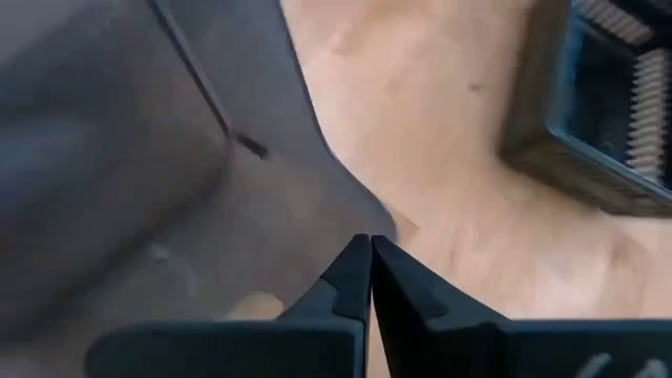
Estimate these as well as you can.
Q: Say whether the dark grey basket near x=314, y=227 is less than 120 millimetres from the pincer tips.
A: Yes.
